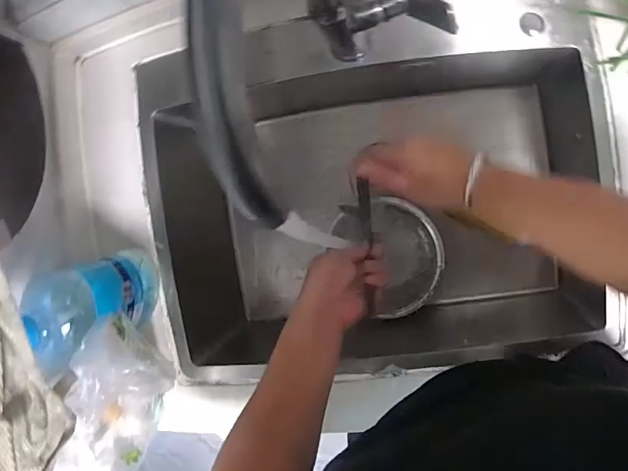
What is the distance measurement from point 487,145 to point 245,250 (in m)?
0.438

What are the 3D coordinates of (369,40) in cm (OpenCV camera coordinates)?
(6.3, -23.3, 52.9)

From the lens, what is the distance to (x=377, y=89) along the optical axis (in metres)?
0.738

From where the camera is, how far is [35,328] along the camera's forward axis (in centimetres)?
42.7

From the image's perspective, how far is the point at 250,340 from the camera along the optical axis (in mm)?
797

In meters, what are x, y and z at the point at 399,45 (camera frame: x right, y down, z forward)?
(0.099, -0.228, 0.529)

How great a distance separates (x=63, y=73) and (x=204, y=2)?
553 millimetres

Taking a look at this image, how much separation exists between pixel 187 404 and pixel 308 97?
505 mm

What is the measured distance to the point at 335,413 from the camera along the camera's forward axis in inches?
22.22

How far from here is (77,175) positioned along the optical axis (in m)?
0.623

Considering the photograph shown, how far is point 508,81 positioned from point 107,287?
2.111 ft

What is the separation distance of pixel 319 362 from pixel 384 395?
0.156 meters

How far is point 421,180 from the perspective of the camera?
1.526 ft

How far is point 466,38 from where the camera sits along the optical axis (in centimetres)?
51.5

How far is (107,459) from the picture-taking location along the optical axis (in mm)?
497

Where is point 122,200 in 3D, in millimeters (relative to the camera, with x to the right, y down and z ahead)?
(-268, -50, 623)

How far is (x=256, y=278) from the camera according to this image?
2.654 feet

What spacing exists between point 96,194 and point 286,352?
380mm
